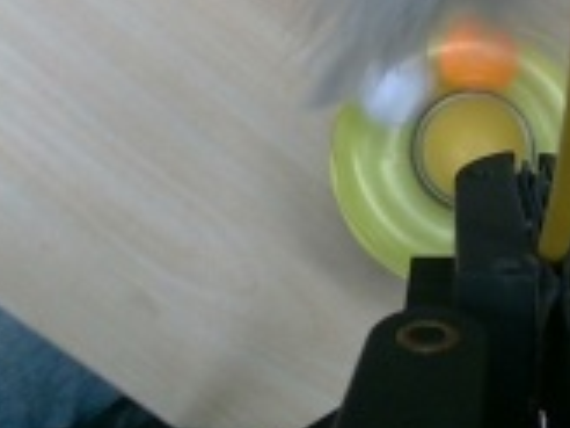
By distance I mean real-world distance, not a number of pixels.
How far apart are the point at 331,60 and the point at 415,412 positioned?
226mm

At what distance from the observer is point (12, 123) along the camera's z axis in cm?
29.7

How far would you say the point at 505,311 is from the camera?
81 mm

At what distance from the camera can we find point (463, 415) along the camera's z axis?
0.063m

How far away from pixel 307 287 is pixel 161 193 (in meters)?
0.064

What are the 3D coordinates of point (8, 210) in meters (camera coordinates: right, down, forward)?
(-0.097, -0.002, 0.302)

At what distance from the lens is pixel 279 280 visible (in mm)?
293

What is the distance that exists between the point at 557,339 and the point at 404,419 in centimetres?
3.0

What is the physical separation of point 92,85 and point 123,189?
0.039 meters

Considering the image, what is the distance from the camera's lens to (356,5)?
0.898ft

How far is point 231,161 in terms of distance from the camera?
289 mm

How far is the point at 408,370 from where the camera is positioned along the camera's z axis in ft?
0.229

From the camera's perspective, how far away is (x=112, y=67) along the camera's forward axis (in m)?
0.289

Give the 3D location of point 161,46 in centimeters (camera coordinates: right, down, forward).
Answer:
(-4.3, -6.0, 28.5)

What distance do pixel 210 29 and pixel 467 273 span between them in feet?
0.714

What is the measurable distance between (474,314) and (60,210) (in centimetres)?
24.0

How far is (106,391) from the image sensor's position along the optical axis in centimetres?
36.7

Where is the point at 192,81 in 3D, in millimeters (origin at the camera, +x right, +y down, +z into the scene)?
(-32, -48, 286)
